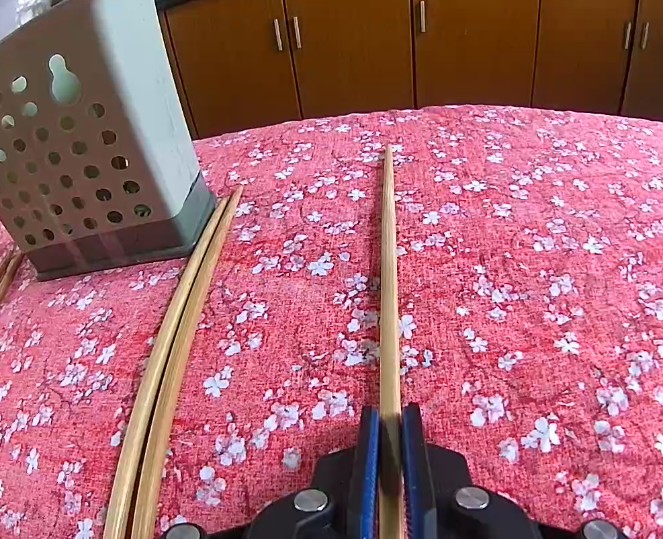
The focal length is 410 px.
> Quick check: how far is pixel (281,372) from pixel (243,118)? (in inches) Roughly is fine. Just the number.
52
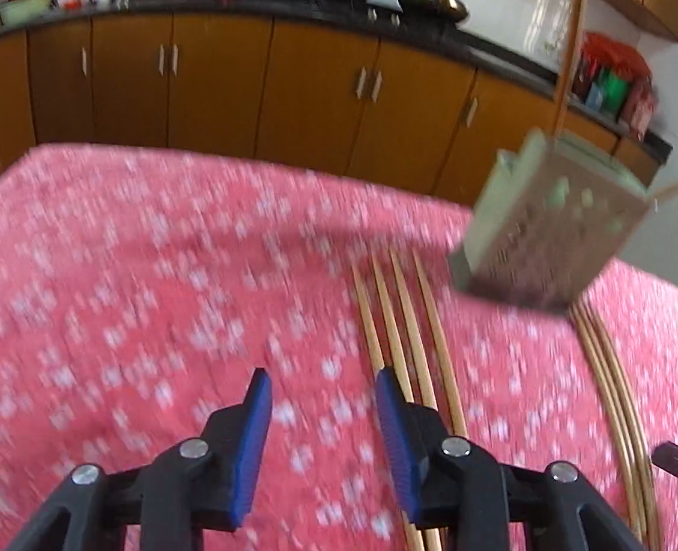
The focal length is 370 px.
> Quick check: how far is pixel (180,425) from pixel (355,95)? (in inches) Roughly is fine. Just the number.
51
